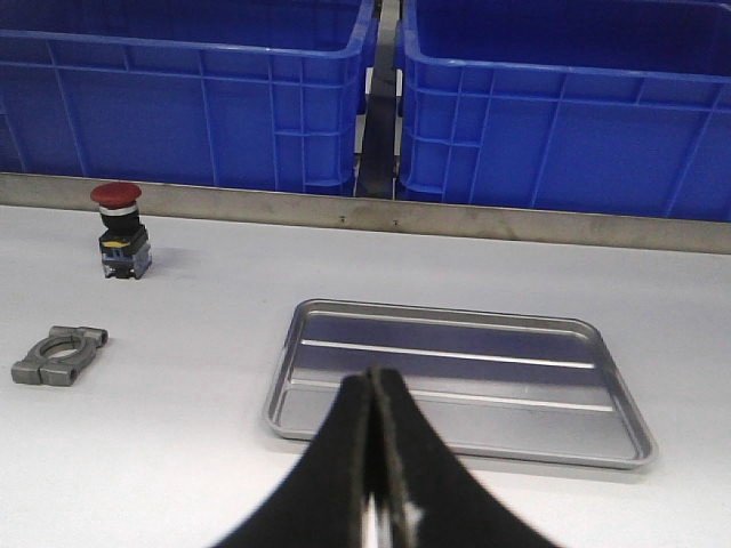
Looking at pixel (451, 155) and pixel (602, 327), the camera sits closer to pixel (602, 327).
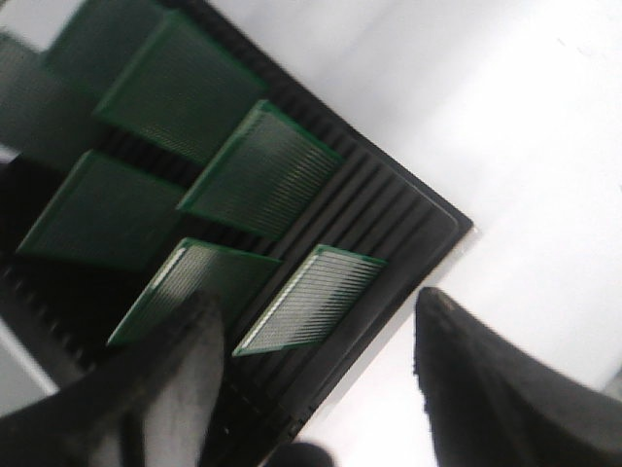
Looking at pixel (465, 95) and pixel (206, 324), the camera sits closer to pixel (206, 324).
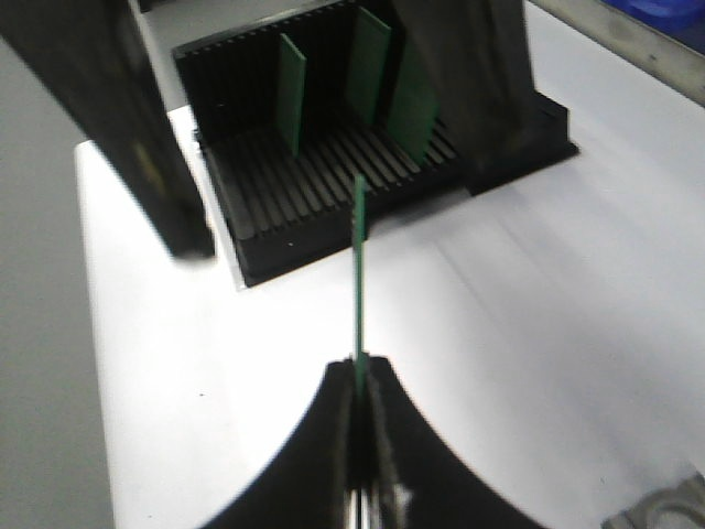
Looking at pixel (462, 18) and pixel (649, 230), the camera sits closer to pixel (462, 18).
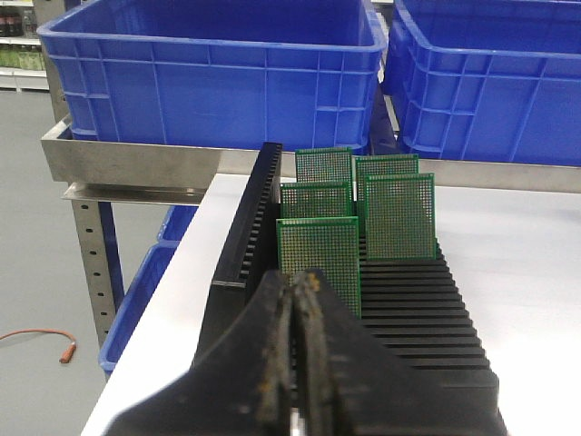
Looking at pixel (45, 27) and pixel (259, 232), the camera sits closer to pixel (259, 232).
